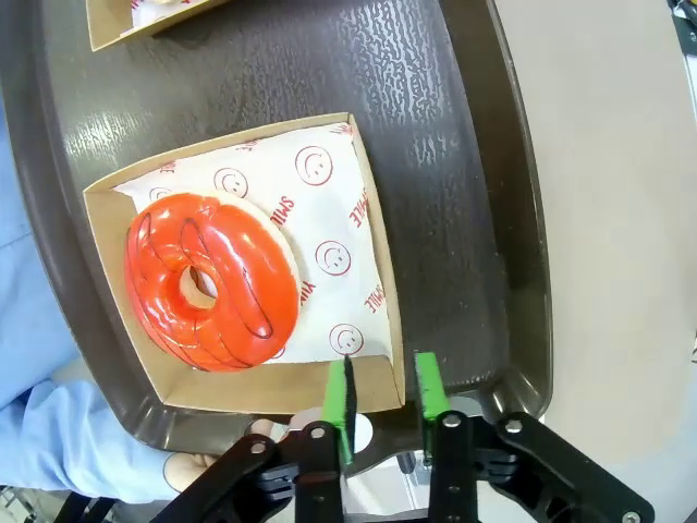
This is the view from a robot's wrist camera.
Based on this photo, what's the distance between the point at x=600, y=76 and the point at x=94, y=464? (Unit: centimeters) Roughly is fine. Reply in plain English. Roughly 63cm in a straight line.
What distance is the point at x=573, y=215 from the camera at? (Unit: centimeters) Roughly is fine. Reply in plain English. Somewhere near 37cm.
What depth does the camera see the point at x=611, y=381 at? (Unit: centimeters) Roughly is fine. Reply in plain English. The camera is 42cm from the point at x=611, y=381.
